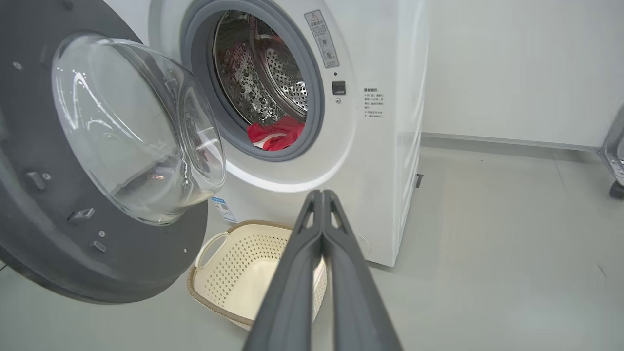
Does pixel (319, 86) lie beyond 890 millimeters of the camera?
No

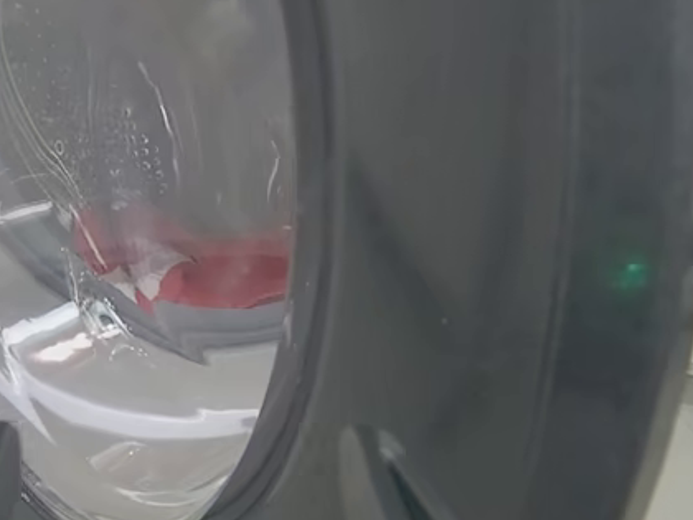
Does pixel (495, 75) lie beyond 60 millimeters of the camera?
Yes

